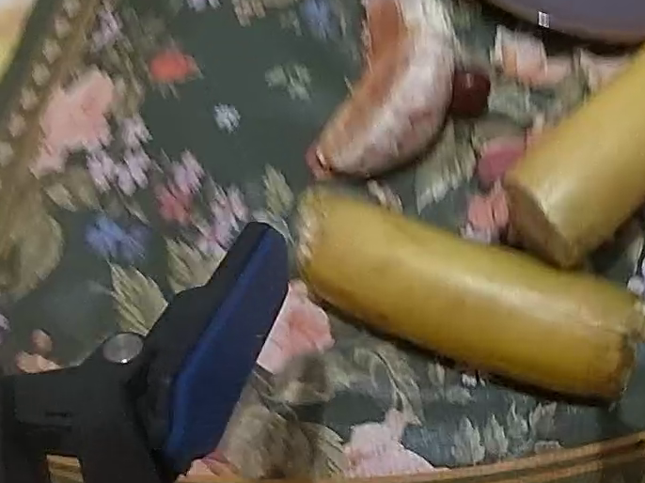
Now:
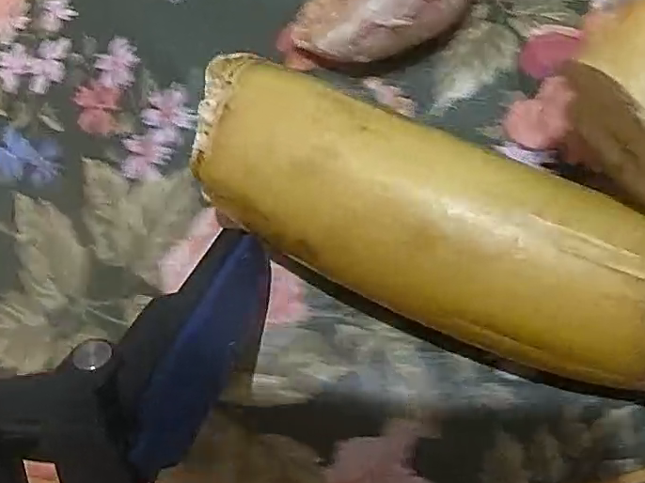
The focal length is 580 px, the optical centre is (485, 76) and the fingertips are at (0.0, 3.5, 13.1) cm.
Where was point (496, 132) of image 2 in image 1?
[460, 220]
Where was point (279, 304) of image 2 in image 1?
[313, 334]
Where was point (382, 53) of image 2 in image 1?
[380, 169]
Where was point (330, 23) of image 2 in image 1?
[343, 146]
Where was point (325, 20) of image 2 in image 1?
[339, 144]
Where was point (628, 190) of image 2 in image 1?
[552, 259]
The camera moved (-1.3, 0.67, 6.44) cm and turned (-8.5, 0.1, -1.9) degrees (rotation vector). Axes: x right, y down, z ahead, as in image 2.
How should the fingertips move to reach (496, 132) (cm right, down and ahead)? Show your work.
Same point in image 1: (460, 220)
Lens distortion: small
With the camera's turn undone = (460, 220) rotated by (8.5, -0.1, 1.9) degrees = (456, 130)
Shift in x = 456 - 496 = -40 px
Pixels from centre = 456 - 485 = -29 px
Depth = (focal length × move right - pixels from centre × move ahead) / shift = (580 × (-1.3) - (-29) × 6.44) / (-40) = (-754 - (-186.76)) / (-40) = -567.24 / (-40) = 14.2 cm
Right of the camera = (x - centre x) × depth / focal length = (496 - 485) × 14.2 / 580 = 0.3 cm
Down from the camera = (y - centre y) × depth / focal length = (132 - 76) × 14.2 / 580 = 1.4 cm
From the fingertips = (right, down, depth) - fingertips = (0.3, 1.4, 14.2) - (0.0, 3.5, 13.1) = (0.3, -2.1, 1.1) cm
Between the fingers? no
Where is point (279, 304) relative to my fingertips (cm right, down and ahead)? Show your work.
Same point in image 1: (313, 334)
Lens distortion: too large to triangulate
Depth by eye ≈ 11.1 cm
Right of the camera ≈ -4.4 cm
Down from the camera ≈ 4.9 cm
From the fingertips = (right, down, depth) - fingertips = (-4.4, 4.9, 11.1) - (0.0, 3.5, 13.1) = (-4.4, 1.4, -2.0) cm
Between the fingers? maybe
